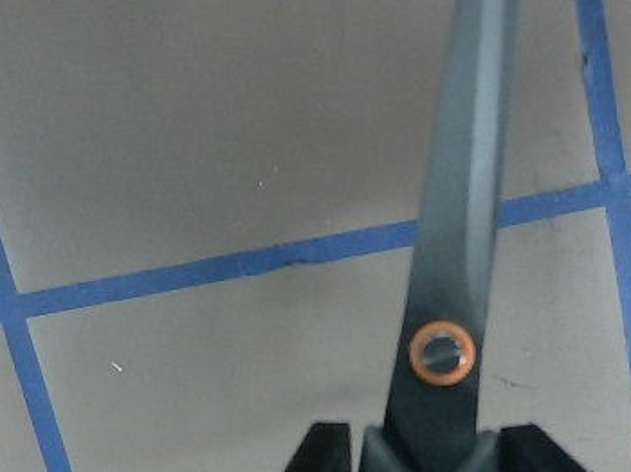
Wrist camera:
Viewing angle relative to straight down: 12 deg
